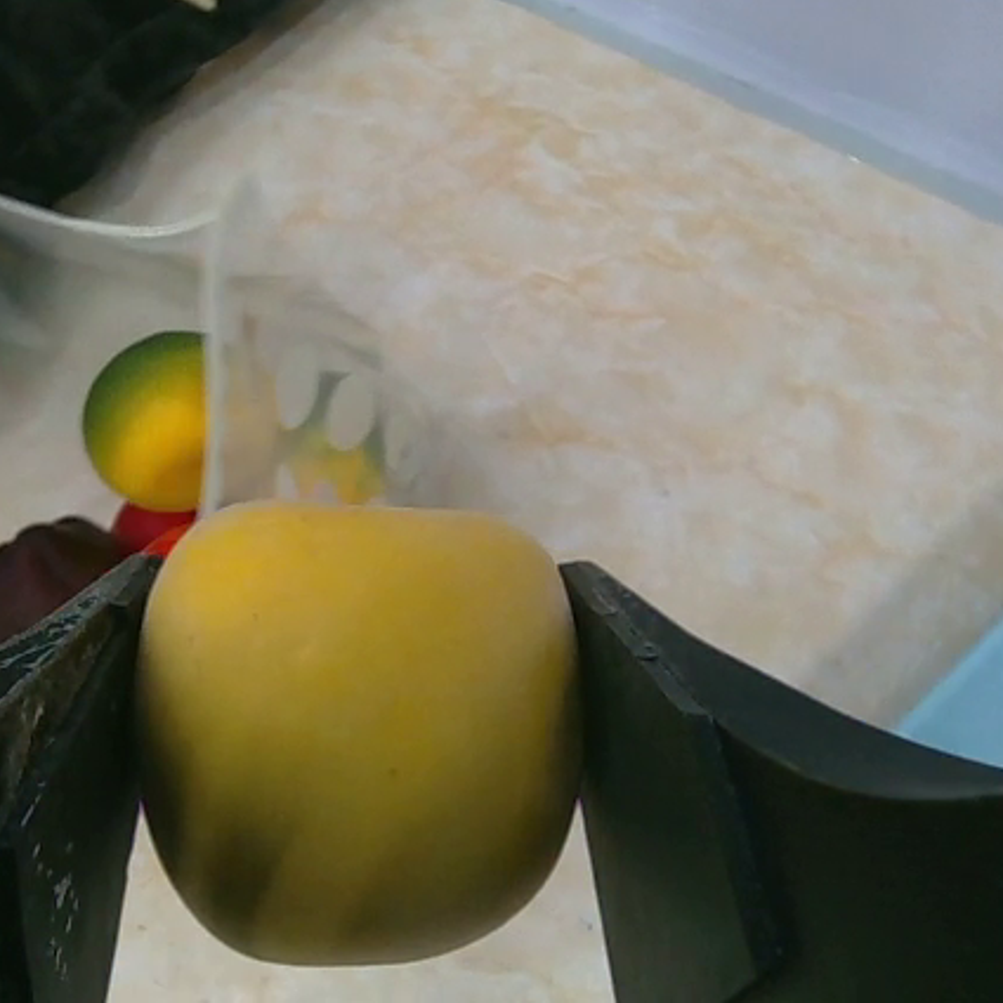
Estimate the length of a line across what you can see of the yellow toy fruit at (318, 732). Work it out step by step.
Real size ≈ 5.4 cm
Edge pixels: (142, 732), (579, 732)
Size in pixels = 579 − 142 = 437 px
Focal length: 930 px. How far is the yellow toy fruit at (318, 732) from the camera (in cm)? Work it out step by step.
Depth = focal length × real size ÷ size in pixels = 930 × 5.4 ÷ 437 = 11.5 cm
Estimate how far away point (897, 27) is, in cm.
49.7
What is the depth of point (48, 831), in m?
0.089
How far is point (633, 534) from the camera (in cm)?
45.5
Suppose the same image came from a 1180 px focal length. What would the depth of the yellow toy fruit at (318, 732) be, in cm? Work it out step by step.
Depth = focal length × real size ÷ size in pixels = 1180 × 5.4 ÷ 437 = 14.6 cm
